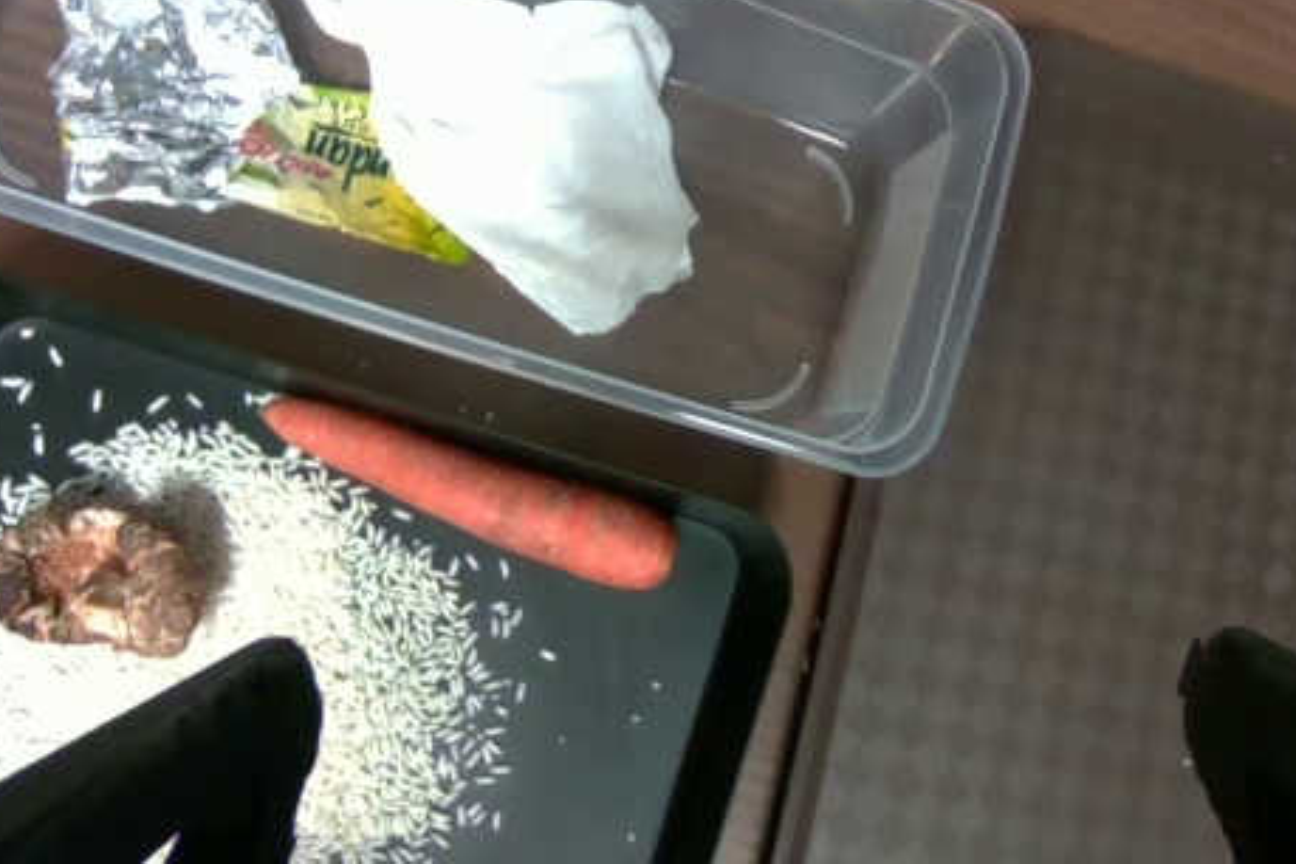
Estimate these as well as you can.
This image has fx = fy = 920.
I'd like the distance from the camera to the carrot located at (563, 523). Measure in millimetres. 284
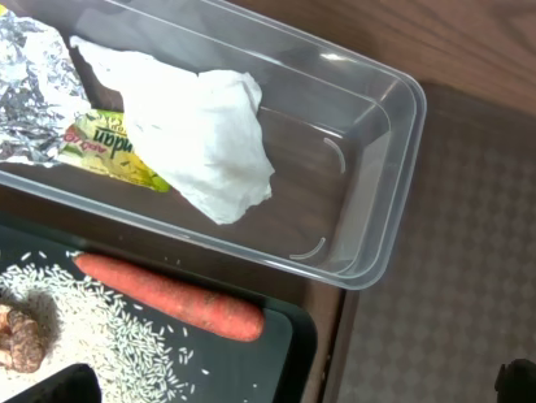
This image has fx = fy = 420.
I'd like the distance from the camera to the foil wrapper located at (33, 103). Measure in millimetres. 282
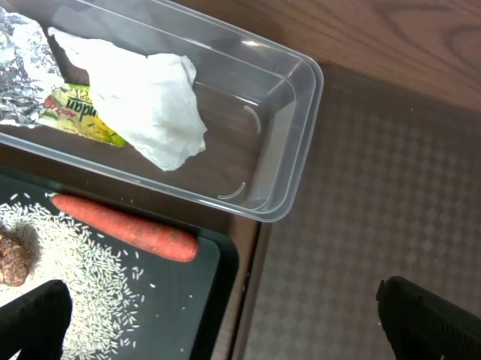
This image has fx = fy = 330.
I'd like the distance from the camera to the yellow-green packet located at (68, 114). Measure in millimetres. 289
